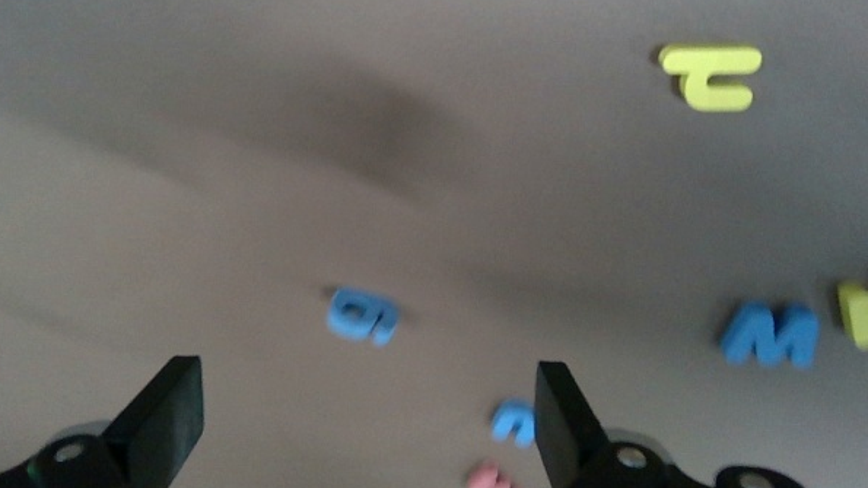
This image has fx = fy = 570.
i need the depth for the blue letter near 749,332
Round it.
26 cm
Find the left/right offset of the blue letter near 749,332 relative to the tips of the gripper. Round it.
right 17 cm
